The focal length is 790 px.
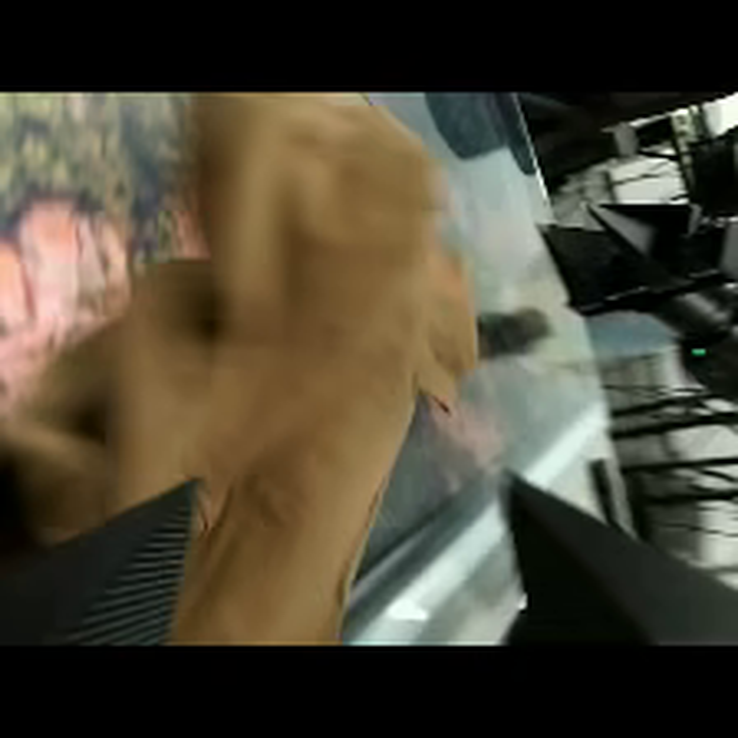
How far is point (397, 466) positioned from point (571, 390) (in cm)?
51.0

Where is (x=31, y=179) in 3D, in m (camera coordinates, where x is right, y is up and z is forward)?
(-0.164, 0.106, 0.414)

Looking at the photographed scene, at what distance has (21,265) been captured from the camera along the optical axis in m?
0.393

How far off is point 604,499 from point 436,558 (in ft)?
1.777

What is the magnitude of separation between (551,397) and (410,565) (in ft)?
1.496

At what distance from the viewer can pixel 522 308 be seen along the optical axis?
1.009 m

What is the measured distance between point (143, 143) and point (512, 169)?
2.300ft

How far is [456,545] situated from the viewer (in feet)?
2.408

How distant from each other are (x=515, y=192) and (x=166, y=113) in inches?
25.92

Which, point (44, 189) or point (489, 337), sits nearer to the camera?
point (44, 189)

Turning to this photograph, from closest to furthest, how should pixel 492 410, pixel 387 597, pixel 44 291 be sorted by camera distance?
pixel 44 291 < pixel 387 597 < pixel 492 410

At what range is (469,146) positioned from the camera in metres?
0.959

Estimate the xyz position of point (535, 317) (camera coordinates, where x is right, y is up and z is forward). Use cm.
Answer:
(25.2, 8.4, 104.1)

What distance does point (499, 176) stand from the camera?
102.5 cm

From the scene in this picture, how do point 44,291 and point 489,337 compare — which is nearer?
point 44,291

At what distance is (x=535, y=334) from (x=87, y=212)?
713 mm

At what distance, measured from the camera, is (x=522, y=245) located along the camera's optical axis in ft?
3.436

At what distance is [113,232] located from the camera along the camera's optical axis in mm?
448

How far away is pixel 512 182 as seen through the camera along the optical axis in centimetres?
106.5

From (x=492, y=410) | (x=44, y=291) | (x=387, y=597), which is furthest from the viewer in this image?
(x=492, y=410)

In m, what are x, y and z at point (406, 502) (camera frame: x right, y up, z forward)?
(0.055, -0.106, 0.695)

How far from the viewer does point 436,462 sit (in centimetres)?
75.0
